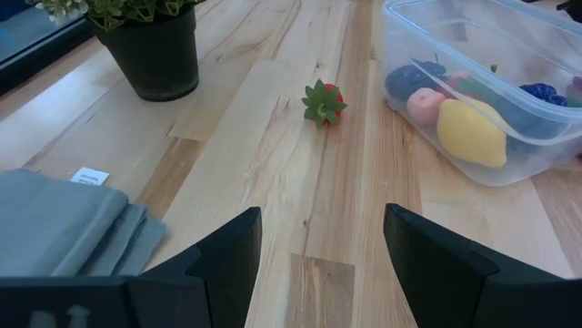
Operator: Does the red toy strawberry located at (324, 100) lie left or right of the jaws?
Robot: right
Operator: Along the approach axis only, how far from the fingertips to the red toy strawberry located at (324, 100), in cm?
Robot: 16.1
